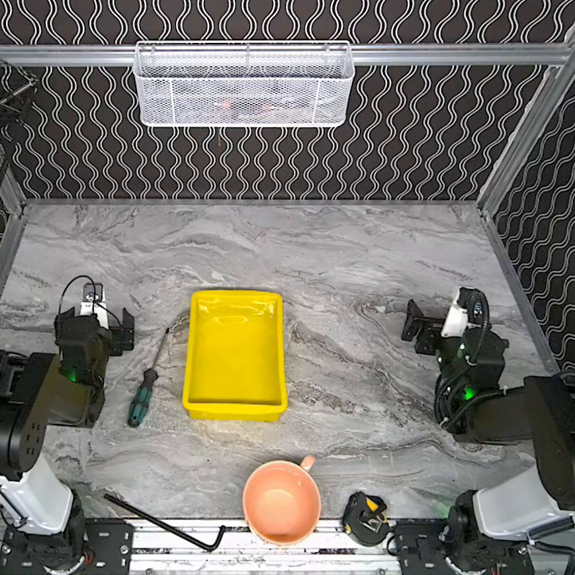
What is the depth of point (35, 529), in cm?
62.8
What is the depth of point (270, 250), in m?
1.137
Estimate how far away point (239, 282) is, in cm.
108.3
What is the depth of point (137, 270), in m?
1.105
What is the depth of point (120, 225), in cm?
118.6
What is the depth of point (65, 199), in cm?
127.3
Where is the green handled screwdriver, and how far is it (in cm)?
(141, 402), 88.4 cm
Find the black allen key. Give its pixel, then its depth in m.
(210, 548), 0.762 m
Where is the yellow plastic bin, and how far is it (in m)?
(236, 341), 0.990 m
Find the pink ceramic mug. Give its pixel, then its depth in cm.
(282, 497), 80.0 cm
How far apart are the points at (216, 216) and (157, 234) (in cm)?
15.3
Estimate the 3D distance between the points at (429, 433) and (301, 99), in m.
0.667
